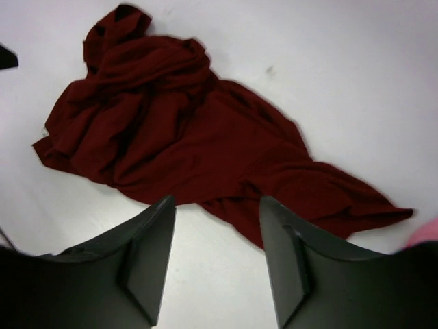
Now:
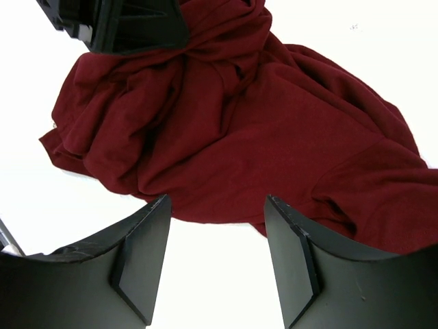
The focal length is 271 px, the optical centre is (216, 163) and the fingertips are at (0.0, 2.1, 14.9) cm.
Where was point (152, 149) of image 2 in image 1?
[126, 150]
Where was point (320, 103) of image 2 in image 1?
[244, 118]
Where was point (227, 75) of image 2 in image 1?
[180, 98]
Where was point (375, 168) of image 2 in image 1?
[279, 160]
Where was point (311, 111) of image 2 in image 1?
[237, 123]
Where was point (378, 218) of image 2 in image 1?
[282, 193]
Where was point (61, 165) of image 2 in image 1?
[49, 165]
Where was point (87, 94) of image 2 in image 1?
[76, 110]
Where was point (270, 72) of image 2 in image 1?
[210, 97]
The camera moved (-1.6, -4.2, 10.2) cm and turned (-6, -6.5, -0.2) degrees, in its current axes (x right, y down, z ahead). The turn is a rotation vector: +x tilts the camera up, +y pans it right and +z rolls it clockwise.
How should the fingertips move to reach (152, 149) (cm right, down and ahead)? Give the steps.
Match in image 1: (126, 150)
Lens distortion: small
With the camera's turn undone = (126, 150) rotated by (6, 6.5, 0.2) degrees = (158, 122)
Disparity in y = 122 - 149 = -27 px
Pixels from centre = 122 - 163 = -41 px
Depth = (focal length * move down - pixels from centre * move ahead) / disparity = (271 * (-4.2) - (-41) * 10.2) / (-27) = (-1138.2 - (-418.2)) / (-27) = -720 / (-27) = 26.7 cm
Right of the camera = (x - centre x) * depth / focal length = (152 - 216) * 26.7 / 271 = -6.3 cm
Down from the camera = (y - centre y) * depth / focal length = (149 - 163) * 26.7 / 271 = -1.4 cm
Offset = (right, down, depth) - fingertips = (-6.3, -1.4, 26.7) - (0.0, 2.1, 14.9) = (-6.3, -3.5, 11.8) cm
Would closing now pinch that exact spot? no
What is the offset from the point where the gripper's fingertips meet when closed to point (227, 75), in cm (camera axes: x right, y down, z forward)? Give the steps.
Match in image 1: (180, 98)
Lens distortion: small
With the camera's turn undone = (180, 98) rotated by (6, 6.5, 0.2) degrees = (211, 68)
Disparity in x = 211 - 227 = -16 px
Pixels from centre = 211 - 216 = -5 px
Depth = (focal length * move right - pixels from centre * move ahead) / disparity = (271 * (-1.6) - (-5) * 10.2) / (-16) = (-433.6 - (-51)) / (-16) = -382.6 / (-16) = 23.9 cm
Right of the camera = (x - centre x) * depth / focal length = (227 - 216) * 23.9 / 271 = 1.0 cm
Down from the camera = (y - centre y) * depth / focal length = (75 - 163) * 23.9 / 271 = -7.8 cm
Offset = (right, down, depth) - fingertips = (1.0, -7.8, 23.9) - (0.0, 2.1, 14.9) = (1.0, -9.9, 9.0) cm
Would closing now pinch that exact spot? no
